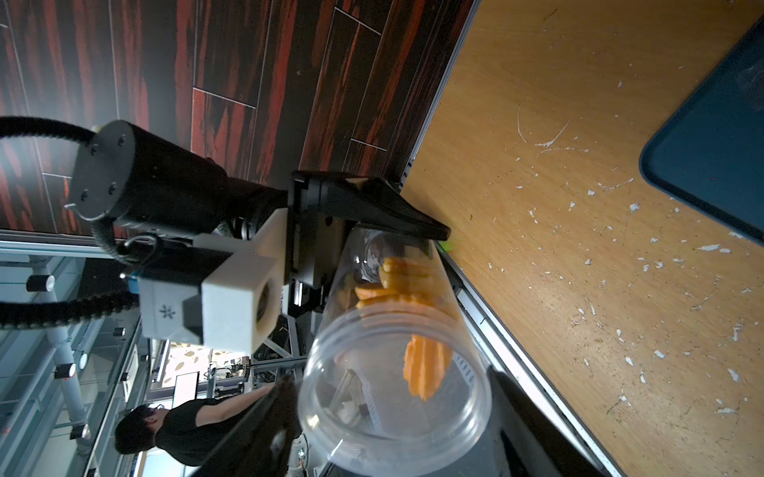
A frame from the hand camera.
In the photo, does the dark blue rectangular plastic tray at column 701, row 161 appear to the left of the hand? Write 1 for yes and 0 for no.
0
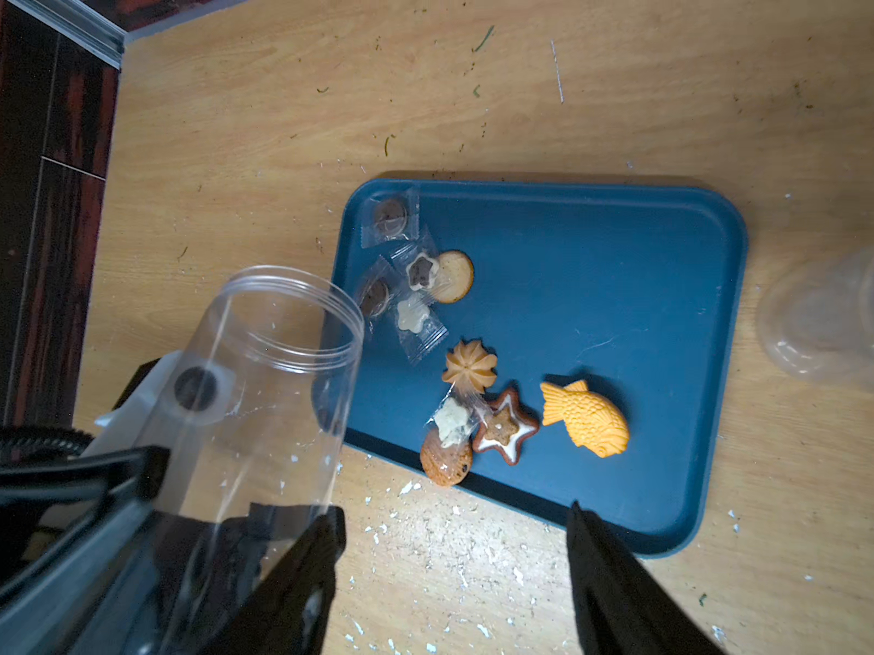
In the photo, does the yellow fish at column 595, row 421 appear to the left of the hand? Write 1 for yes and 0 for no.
0
